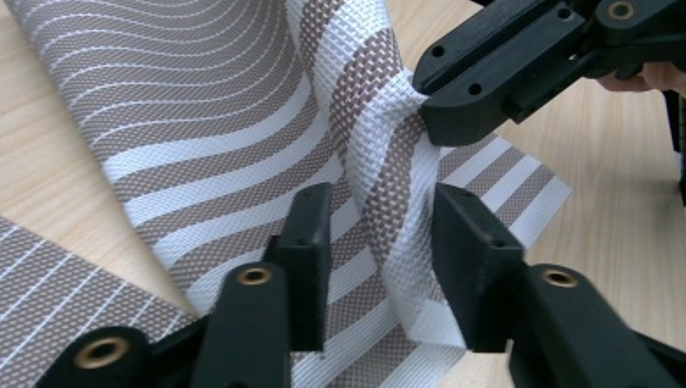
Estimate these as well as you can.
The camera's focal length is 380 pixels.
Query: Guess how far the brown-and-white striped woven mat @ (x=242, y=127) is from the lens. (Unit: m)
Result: 0.218m or so.
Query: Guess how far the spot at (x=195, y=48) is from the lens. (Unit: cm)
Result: Roughly 25.4cm.
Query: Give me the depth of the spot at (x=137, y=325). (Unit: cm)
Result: That's 14.5cm.
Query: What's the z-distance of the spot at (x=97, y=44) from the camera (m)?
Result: 0.213m from the camera.
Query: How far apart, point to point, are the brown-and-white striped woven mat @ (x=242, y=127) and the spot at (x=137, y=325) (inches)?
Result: About 4.6in apart.
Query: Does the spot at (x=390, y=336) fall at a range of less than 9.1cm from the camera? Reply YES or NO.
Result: NO
